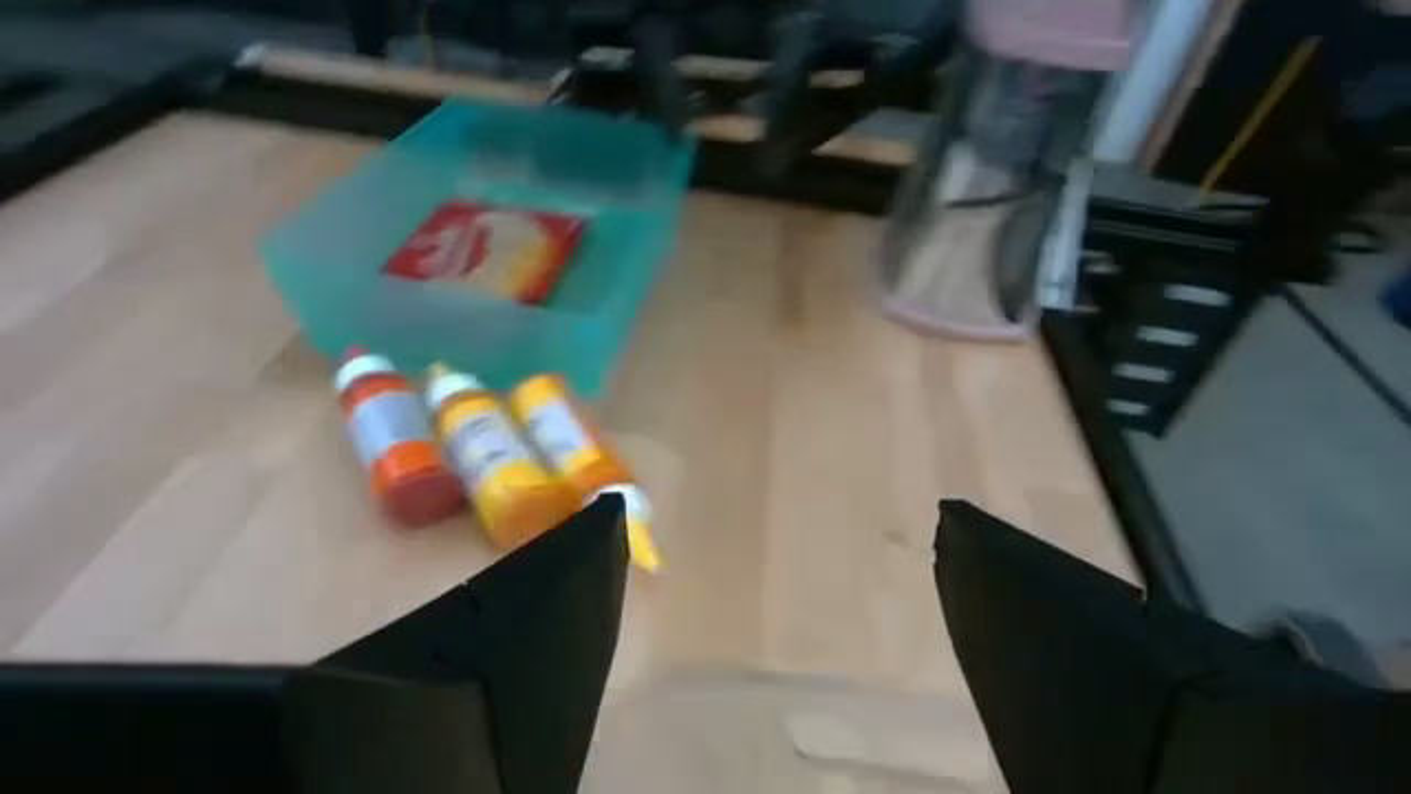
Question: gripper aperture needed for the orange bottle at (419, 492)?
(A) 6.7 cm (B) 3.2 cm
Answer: B

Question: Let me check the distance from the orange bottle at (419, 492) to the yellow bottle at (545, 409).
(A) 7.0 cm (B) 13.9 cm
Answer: A

